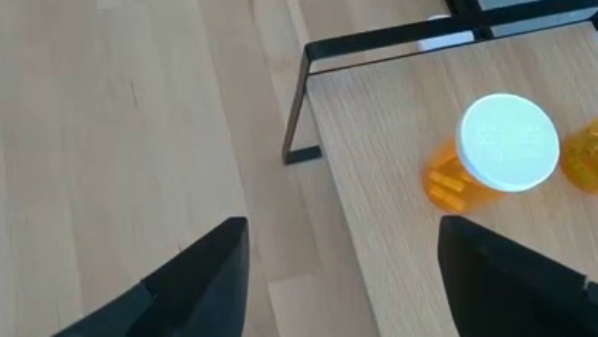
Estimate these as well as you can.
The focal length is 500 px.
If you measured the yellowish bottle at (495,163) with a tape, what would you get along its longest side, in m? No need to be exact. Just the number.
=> 0.07
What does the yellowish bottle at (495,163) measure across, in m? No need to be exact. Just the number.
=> 0.04
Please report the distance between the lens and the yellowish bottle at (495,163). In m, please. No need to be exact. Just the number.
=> 0.22
